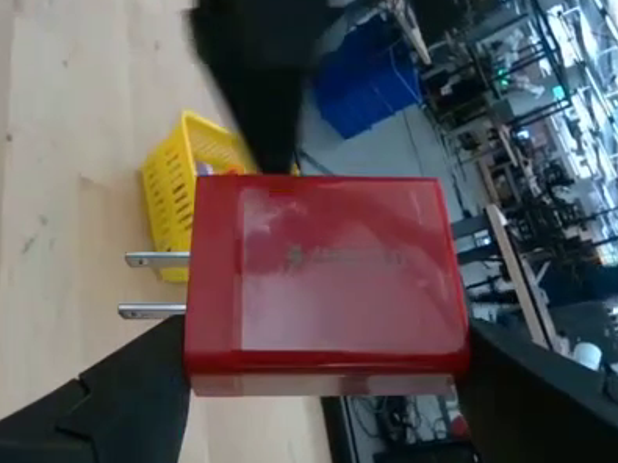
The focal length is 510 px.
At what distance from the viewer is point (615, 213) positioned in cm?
435.7

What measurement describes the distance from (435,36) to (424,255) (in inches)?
182.03

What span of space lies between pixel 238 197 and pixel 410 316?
0.04m

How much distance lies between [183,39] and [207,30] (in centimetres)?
33.2

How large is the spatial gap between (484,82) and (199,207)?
17.842ft

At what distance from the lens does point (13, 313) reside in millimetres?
235

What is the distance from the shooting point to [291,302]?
96 millimetres

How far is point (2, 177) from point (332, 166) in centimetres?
298.8

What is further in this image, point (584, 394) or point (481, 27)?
point (481, 27)

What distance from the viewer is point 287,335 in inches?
3.65

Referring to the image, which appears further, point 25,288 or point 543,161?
point 543,161

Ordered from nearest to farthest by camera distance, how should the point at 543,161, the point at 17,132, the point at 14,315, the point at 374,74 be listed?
the point at 14,315
the point at 17,132
the point at 374,74
the point at 543,161

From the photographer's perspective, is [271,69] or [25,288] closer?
[271,69]

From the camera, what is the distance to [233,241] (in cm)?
10.1

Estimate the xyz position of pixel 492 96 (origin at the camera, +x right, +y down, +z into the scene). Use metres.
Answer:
(1.738, -1.293, 5.022)

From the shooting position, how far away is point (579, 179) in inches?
179.08

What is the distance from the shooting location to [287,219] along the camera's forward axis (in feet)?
0.34

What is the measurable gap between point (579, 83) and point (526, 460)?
5.36m

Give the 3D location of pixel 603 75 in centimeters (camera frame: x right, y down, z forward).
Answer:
(255.2, -135.4, 463.1)

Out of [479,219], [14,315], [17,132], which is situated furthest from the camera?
[479,219]

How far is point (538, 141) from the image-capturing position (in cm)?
478.5

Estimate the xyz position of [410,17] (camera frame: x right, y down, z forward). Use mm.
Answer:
(522, -1113, 2716)

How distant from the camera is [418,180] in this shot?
112mm
